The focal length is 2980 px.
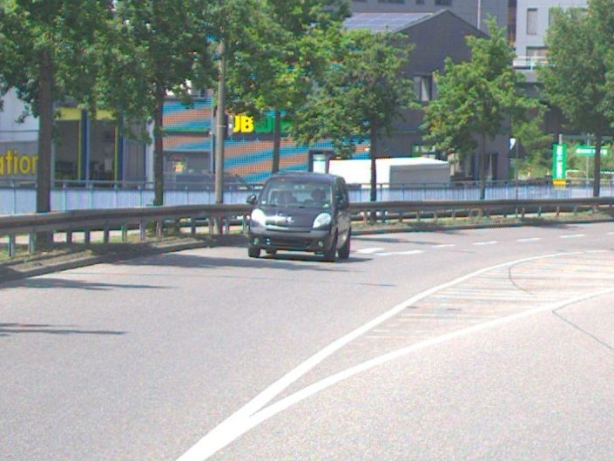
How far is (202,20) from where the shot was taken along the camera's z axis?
181 feet

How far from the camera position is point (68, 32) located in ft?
169

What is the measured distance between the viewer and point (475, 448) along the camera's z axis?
18185 millimetres

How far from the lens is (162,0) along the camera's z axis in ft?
179

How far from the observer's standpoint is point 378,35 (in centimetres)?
7779

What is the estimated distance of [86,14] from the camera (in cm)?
5195

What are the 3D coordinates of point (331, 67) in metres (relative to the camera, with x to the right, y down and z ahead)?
(0.65, -4.23, 78.20)

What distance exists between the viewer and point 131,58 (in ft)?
210

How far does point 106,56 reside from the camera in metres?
54.7

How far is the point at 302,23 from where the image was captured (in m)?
65.6
